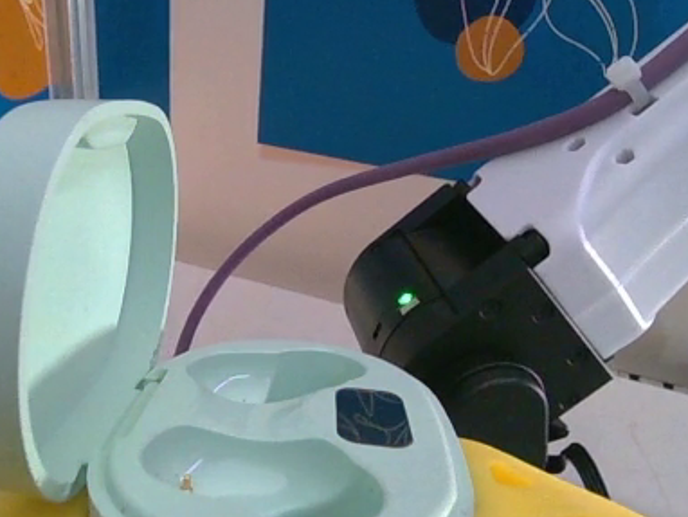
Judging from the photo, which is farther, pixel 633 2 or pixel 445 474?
pixel 633 2

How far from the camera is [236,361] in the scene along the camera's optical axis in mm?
102

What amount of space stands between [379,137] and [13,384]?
690 mm

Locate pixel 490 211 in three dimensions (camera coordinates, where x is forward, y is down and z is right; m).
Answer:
(0.236, -0.015, 0.047)

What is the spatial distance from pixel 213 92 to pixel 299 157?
12.1cm

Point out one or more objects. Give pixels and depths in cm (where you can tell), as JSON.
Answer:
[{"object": "mint charging case", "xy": [281, 501], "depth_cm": 7.2}, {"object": "purple cable", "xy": [416, 166]}, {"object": "green light", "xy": [402, 299], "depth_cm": 23.5}]

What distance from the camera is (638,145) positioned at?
0.217 meters

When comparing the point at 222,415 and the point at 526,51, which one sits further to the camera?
the point at 526,51

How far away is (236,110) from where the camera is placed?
2.516 ft

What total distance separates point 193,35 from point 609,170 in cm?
61.9

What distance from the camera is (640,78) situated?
22.8 centimetres

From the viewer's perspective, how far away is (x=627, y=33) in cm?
62.6

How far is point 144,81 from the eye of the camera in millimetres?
787

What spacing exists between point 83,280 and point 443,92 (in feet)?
2.099

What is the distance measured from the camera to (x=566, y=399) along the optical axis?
0.232 m

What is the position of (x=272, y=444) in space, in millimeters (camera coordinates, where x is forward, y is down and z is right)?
(76, 20, -8)

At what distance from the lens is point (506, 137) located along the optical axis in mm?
251

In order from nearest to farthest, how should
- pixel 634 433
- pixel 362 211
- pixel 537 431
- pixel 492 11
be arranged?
1. pixel 537 431
2. pixel 634 433
3. pixel 492 11
4. pixel 362 211
